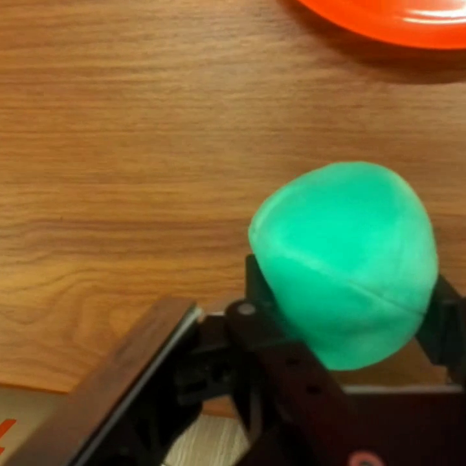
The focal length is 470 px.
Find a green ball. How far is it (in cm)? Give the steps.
Pixel: (352, 220)
Edge pixels: (276, 300), (431, 224)
Apparent span = √((431 - 276)² + (300 - 224)²) = 173 px
Physical span ≈ 5.3 cm
Depth = focal length · physical span / apparent span = 470 · 5.3 / 173 = 14.4 cm
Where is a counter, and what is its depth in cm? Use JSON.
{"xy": [34, 162], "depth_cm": 22.6}
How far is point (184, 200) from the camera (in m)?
0.213
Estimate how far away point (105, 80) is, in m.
0.216
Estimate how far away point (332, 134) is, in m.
0.198
